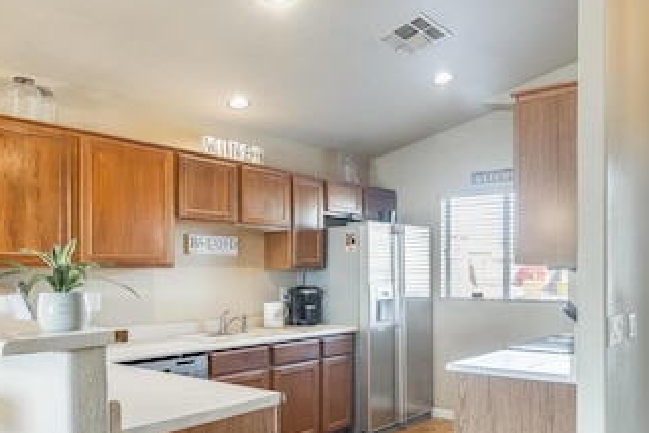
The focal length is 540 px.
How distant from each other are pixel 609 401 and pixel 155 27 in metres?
3.02

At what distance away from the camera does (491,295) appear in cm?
485

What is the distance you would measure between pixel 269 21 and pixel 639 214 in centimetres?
230

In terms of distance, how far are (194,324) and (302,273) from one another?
3.79 ft

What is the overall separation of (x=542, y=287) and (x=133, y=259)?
326 cm

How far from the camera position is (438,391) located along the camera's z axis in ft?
16.6

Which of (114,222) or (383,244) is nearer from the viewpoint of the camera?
(114,222)

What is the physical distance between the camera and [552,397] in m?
2.21

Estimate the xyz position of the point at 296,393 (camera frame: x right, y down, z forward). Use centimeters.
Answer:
(-20, 137, 411)

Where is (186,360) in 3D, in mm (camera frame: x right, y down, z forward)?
(-853, 942, 3565)

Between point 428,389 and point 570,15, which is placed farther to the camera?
point 428,389

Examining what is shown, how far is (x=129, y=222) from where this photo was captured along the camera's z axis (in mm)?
3679

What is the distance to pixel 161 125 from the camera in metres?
4.30

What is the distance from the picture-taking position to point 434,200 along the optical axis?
5327 mm

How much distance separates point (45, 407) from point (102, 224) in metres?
2.09

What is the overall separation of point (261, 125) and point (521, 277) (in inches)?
103

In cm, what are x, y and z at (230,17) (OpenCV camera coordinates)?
(-47, -107, 326)

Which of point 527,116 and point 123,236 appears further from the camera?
point 123,236

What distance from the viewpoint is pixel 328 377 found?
438 centimetres

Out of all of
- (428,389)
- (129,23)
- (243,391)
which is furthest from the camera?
(428,389)

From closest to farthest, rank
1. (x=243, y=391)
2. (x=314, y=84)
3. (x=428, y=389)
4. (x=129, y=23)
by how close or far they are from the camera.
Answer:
(x=243, y=391), (x=129, y=23), (x=314, y=84), (x=428, y=389)

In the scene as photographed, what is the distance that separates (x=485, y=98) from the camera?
4621 mm

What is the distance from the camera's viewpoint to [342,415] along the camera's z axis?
445cm
